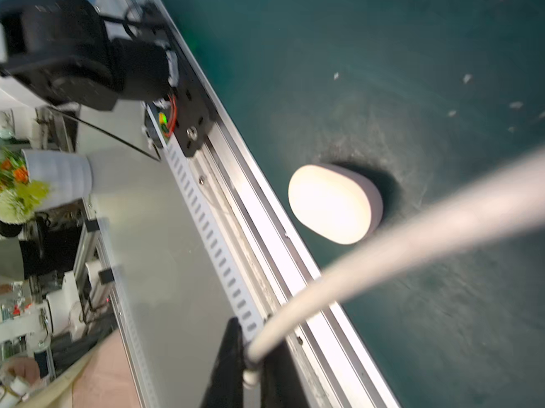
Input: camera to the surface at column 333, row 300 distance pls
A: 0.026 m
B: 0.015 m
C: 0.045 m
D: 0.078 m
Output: D: 0.078 m
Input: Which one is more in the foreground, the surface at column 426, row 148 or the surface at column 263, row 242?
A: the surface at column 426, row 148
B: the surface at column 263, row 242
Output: A: the surface at column 426, row 148
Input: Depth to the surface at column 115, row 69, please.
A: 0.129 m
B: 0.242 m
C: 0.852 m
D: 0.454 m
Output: B: 0.242 m
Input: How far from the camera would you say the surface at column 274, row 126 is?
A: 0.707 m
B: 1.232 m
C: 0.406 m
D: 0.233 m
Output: D: 0.233 m
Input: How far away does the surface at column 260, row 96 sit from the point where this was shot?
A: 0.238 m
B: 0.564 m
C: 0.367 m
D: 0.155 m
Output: A: 0.238 m
